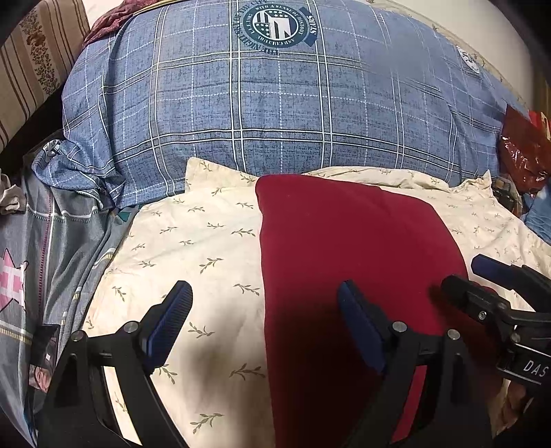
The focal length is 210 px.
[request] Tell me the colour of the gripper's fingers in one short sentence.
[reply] The gripper's fingers are black.
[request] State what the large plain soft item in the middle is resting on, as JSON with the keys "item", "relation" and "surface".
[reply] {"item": "large plain soft item", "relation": "on", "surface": "leaf-print sheet"}
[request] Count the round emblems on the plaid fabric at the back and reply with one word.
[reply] One
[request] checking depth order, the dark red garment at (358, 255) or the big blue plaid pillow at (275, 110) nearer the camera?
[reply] the dark red garment
